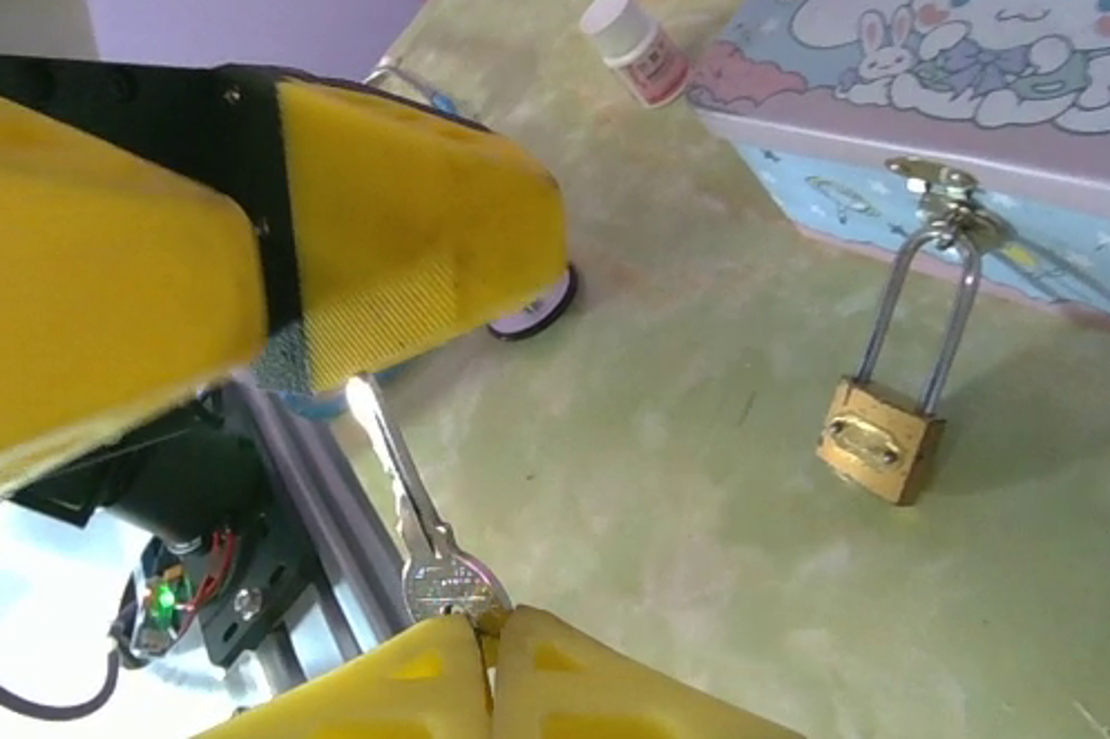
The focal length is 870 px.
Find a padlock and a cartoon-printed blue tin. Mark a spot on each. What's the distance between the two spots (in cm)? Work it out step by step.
Padlock: at (878, 440), depth ≈ 23.3 cm
Cartoon-printed blue tin: at (968, 7), depth ≈ 21.2 cm
Difference across the image ≈ 11.0 cm
Depth difference = 23.3 - 21.2 = 2.1 cm
Distance = √(difference across the image² + depth difference²) = √(11.0² + 2.1²) = 11.2 cm
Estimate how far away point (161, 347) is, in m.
0.08
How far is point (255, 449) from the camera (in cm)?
47.3
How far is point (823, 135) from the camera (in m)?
0.23
